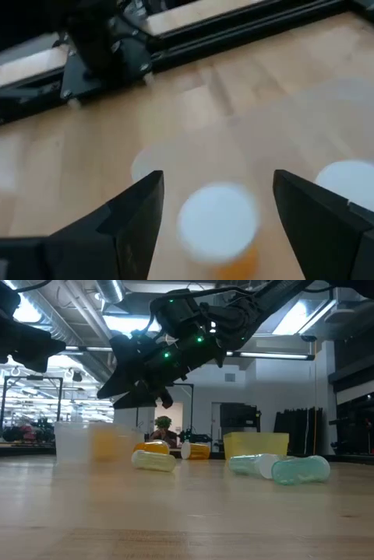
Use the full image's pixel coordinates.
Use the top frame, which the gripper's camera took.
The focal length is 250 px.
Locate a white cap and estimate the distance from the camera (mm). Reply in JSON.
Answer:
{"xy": [217, 219], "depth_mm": 129}

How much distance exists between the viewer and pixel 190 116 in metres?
0.289

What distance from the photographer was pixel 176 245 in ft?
0.665

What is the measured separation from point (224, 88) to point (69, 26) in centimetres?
19.7

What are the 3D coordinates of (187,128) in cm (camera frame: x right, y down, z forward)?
(0.2, -1.2, 27.7)

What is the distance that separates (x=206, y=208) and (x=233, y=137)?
12.9 cm

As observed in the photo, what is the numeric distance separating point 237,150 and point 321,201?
17.0 cm

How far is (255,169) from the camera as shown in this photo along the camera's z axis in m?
0.223

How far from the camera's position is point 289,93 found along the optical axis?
27.2 cm

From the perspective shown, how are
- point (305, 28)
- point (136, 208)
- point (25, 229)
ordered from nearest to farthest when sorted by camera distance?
point (136, 208) → point (25, 229) → point (305, 28)

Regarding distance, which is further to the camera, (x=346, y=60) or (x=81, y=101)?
(x=81, y=101)

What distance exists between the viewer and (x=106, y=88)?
34.4cm

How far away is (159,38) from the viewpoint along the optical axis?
1.234ft

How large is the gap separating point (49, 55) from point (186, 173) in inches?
15.26

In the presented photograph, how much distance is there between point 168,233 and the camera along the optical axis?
0.692ft

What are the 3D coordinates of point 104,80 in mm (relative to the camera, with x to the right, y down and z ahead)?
(-110, -80, 342)

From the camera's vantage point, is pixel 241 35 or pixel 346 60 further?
pixel 241 35

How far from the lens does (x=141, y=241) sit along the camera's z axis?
7.4 cm
